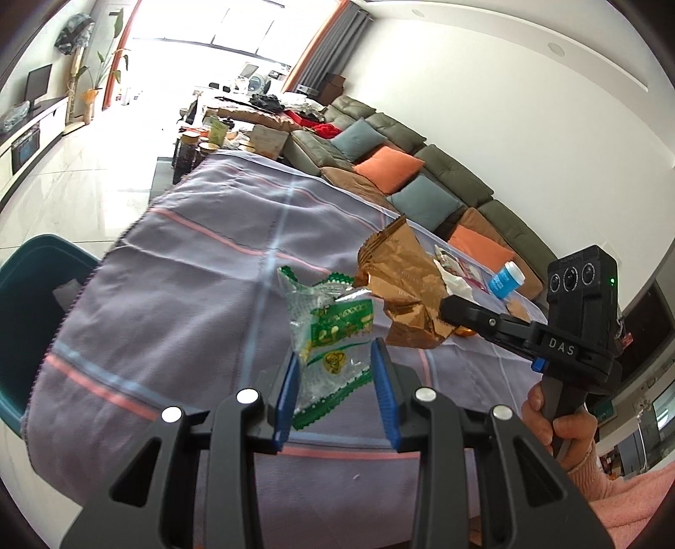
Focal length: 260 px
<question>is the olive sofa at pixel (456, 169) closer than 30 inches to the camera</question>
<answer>No.</answer>
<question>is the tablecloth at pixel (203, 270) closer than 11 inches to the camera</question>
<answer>Yes.</answer>
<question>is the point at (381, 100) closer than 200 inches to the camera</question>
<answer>Yes.</answer>
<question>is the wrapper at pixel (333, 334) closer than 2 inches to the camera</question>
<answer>No.</answer>
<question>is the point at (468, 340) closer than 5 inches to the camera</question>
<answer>No.</answer>
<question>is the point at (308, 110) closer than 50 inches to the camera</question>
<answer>No.</answer>
